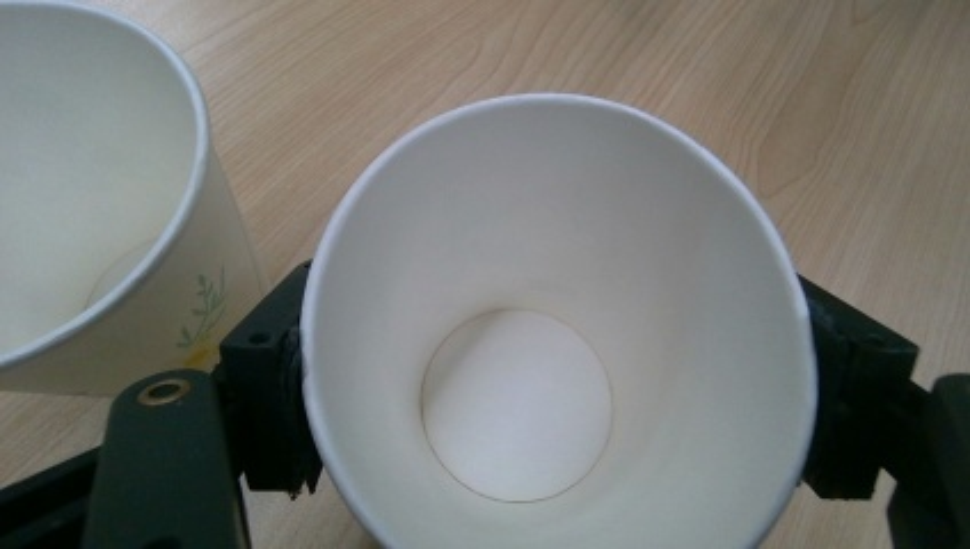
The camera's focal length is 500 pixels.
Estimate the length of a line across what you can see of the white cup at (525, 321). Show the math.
True span ≈ 7.2 cm
Endpoints: (303, 321), (806, 321)
Apparent span = 806 - 303 = 503 px
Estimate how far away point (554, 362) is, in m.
0.131
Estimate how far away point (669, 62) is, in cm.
21.6
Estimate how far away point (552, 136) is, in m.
0.089
